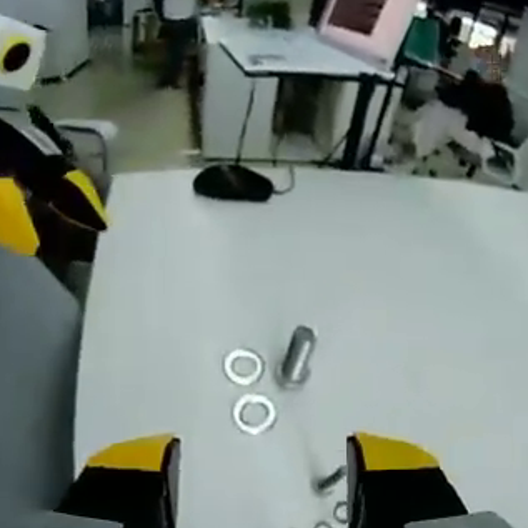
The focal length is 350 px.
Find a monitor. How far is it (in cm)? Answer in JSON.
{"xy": [368, 12], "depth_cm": 50.3}
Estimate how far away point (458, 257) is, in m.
0.451
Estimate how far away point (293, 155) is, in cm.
212.4
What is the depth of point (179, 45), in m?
2.731
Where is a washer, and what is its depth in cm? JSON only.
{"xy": [247, 400], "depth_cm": 28.3}
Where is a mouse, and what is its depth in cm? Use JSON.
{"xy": [224, 182], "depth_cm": 47.0}
